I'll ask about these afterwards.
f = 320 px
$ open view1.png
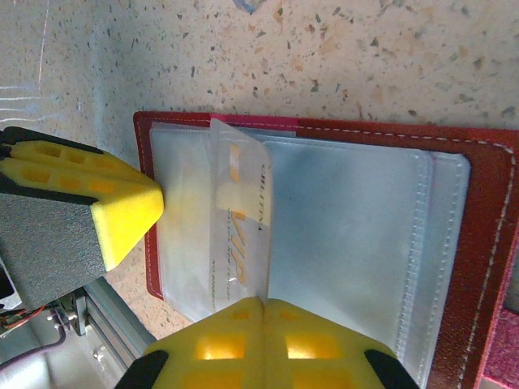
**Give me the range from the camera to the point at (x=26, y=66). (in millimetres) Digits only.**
270

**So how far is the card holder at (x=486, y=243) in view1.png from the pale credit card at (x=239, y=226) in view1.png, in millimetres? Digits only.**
69

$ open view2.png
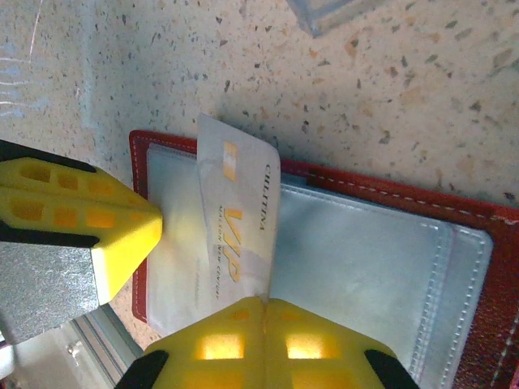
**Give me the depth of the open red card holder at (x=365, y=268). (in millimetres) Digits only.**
83

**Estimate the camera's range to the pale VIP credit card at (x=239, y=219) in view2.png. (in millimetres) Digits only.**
97

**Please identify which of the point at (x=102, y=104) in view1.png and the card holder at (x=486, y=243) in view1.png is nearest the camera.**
card holder at (x=486, y=243) in view1.png

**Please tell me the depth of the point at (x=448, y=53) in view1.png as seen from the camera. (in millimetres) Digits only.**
71

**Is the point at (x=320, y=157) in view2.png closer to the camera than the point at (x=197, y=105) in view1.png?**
Yes.

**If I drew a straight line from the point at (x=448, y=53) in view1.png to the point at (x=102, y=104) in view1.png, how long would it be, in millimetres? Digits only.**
186

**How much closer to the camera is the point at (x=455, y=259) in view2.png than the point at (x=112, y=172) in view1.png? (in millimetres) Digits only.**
75

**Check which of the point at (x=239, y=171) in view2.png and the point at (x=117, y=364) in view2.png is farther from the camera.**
point at (x=117, y=364) in view2.png

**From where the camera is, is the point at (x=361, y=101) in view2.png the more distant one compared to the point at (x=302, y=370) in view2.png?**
Yes.

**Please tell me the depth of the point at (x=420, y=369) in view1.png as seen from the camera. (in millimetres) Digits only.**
85

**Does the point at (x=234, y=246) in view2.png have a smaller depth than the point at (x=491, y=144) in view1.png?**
No.

